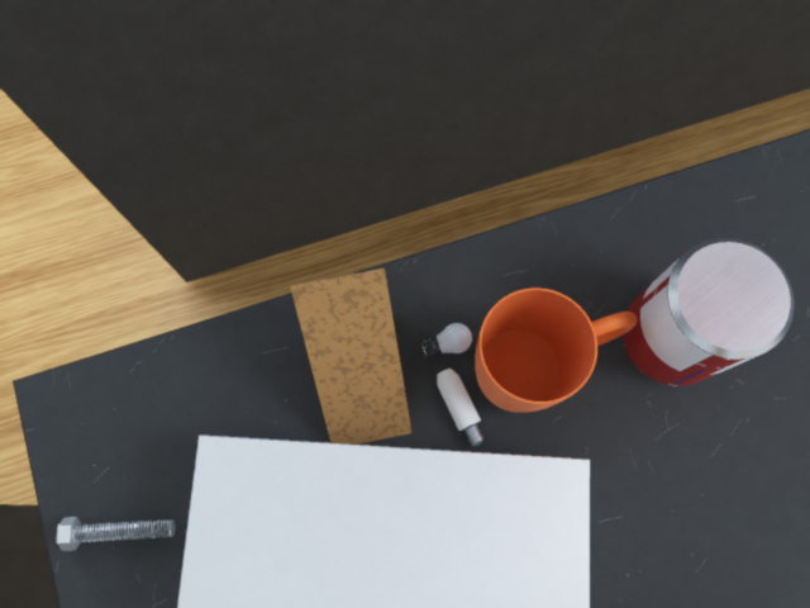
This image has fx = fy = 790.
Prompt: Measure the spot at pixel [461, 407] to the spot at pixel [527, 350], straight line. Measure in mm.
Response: 66 millimeters.

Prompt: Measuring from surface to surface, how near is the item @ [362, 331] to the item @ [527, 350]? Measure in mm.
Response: 49 millimeters.

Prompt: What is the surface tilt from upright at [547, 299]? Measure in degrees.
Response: 1°.

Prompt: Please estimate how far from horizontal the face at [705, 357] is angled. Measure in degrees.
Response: 89°.

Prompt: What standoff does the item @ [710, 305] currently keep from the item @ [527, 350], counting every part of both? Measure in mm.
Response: 4 millimeters.

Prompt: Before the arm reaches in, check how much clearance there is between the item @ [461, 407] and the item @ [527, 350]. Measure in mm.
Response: 10 millimeters.

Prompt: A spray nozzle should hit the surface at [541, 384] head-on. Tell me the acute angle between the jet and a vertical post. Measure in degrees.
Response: 0°.

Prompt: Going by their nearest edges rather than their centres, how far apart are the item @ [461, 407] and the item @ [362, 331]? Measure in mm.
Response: 24 millimeters.

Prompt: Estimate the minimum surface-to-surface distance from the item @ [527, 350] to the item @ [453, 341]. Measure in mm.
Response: 7 millimeters.

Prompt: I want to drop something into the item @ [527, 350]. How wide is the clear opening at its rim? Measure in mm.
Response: 69 millimeters.

